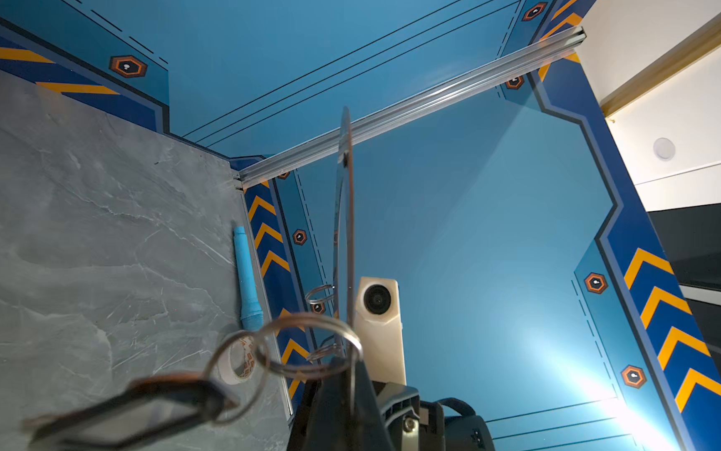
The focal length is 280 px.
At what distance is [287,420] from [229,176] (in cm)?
59.7

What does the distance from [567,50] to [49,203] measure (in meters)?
1.034

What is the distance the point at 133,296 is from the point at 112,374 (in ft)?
0.325

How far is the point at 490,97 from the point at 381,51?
35.9 centimetres

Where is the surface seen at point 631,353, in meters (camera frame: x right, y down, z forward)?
(0.602, 0.265, 0.669)

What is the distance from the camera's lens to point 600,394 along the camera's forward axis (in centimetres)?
67.5

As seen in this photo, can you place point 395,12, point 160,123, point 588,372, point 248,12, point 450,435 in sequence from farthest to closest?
1. point 588,372
2. point 160,123
3. point 395,12
4. point 248,12
5. point 450,435

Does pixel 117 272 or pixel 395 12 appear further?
pixel 395 12

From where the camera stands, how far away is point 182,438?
17.01 inches

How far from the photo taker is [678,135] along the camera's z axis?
5.860 feet

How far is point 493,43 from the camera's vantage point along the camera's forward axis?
63.8 cm

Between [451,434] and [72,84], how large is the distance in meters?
0.622

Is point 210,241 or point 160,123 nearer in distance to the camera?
point 160,123

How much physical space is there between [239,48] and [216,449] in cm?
62.5

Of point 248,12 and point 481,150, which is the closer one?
point 248,12

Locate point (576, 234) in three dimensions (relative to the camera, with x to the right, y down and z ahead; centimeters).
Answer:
(51.2, 1.7, 69.4)

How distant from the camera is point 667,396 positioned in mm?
656

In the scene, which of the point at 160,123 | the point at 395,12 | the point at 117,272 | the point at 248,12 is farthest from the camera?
the point at 160,123

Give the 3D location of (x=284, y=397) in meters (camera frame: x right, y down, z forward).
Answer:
(-0.193, 0.402, 0.716)

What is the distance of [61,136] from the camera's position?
1.216 feet

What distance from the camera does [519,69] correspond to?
0.707 m

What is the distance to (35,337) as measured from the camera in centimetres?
29.9

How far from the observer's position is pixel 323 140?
796mm
